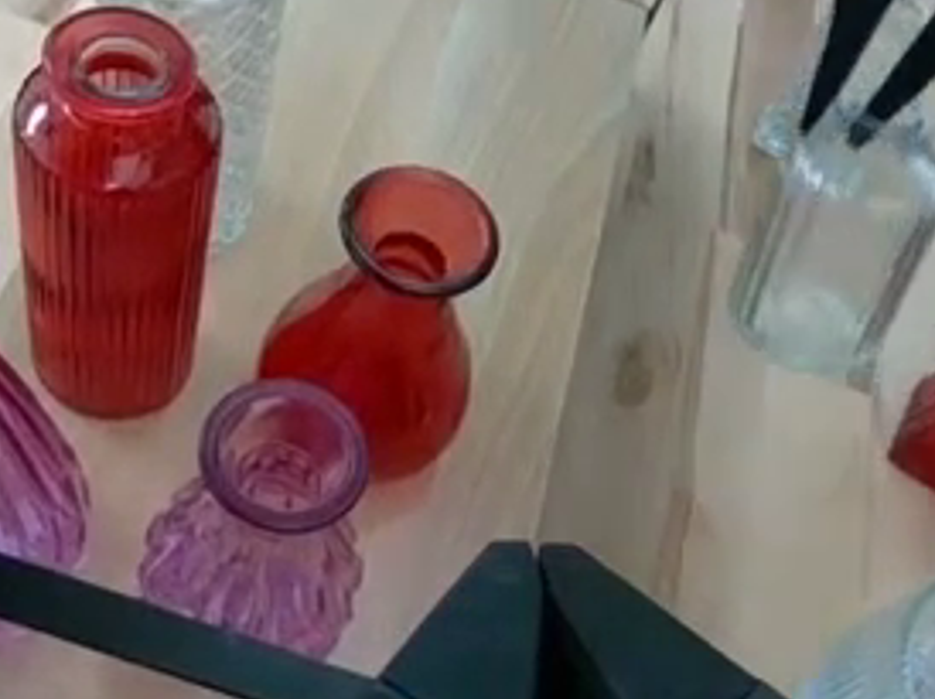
- the tall red vase located at column 114, row 114 width, estimated (centimetres): 5
- the tall red vase located at column 114, row 114 to the smaller pink vase located at column 250, row 564 straight line (centimetres): 11
